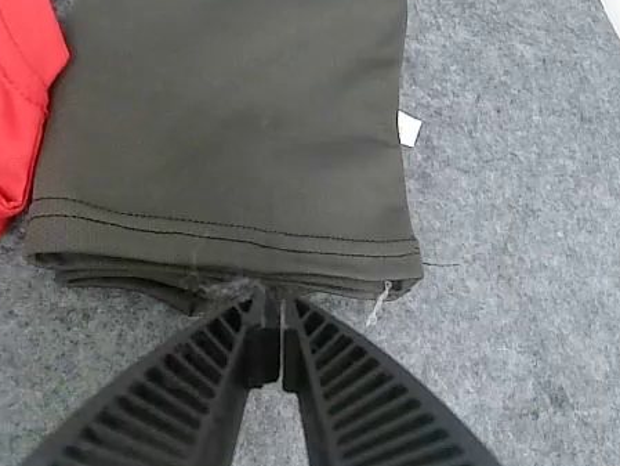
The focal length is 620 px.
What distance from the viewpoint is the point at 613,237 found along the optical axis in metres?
0.383

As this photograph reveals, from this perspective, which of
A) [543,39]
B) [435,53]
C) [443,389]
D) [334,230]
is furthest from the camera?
[543,39]

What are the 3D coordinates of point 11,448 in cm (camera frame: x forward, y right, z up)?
(20.4, -9.4, -6.8)

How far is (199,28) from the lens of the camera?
0.857 ft

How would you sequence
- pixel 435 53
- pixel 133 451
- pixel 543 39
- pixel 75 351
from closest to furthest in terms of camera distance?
1. pixel 133 451
2. pixel 75 351
3. pixel 435 53
4. pixel 543 39

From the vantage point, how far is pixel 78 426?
87mm

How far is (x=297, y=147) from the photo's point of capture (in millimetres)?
262

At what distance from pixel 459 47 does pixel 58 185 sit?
0.259 metres

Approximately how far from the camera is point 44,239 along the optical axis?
0.196m

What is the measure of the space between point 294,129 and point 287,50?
0.128 ft

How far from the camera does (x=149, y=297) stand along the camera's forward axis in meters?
0.239

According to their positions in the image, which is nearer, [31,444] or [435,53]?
[31,444]

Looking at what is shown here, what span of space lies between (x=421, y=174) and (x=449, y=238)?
0.036m

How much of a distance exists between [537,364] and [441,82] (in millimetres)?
163

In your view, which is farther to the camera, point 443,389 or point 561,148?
point 561,148

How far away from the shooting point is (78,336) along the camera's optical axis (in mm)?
223

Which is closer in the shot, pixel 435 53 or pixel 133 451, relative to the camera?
pixel 133 451

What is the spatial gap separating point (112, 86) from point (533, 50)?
0.947ft

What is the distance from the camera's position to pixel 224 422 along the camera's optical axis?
0.331ft

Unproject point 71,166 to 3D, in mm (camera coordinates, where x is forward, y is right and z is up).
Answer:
(210, -80, 22)

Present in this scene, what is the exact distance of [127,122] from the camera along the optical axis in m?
0.228

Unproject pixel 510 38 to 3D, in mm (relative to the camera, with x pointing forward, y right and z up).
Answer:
(397, 130, 127)

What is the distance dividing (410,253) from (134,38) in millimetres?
141
